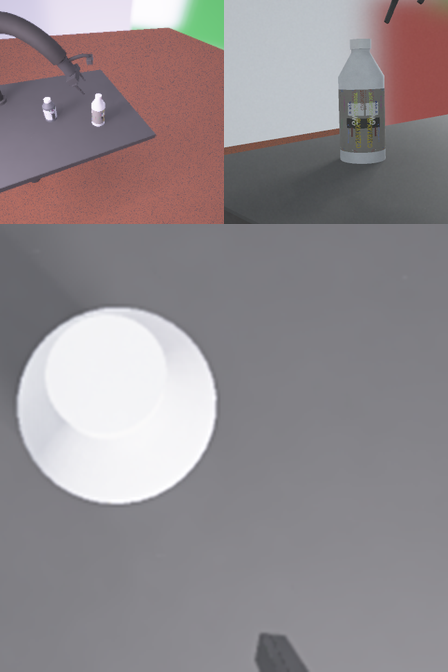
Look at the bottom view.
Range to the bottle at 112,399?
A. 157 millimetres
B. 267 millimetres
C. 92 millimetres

A. 157 millimetres

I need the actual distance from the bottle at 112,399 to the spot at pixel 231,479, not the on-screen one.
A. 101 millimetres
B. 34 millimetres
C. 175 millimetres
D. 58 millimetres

C. 175 millimetres

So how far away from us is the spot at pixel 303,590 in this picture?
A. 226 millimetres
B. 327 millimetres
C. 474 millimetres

B. 327 millimetres

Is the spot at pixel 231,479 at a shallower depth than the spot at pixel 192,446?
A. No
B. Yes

A. No

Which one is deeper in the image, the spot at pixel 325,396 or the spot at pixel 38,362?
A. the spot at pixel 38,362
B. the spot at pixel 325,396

B. the spot at pixel 325,396

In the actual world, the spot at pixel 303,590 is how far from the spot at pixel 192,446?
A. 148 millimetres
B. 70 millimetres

A. 148 millimetres

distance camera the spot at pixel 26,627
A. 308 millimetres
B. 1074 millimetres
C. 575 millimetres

A. 308 millimetres

